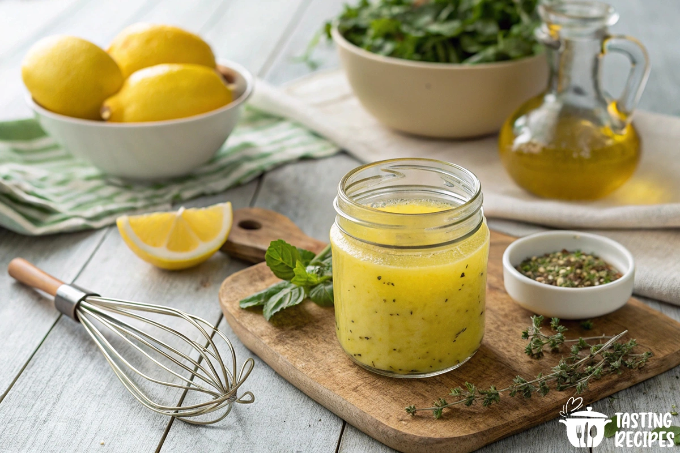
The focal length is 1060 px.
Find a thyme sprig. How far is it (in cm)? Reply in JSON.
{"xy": [559, 375], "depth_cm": 54.9}
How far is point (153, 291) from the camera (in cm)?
65.8
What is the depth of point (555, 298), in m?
0.59
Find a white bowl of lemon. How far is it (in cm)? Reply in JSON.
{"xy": [136, 99], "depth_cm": 72.9}
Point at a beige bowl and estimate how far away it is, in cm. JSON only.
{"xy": [440, 92], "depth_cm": 77.5}
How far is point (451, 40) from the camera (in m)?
0.79
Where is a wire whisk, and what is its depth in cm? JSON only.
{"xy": [152, 350], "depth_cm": 60.4}
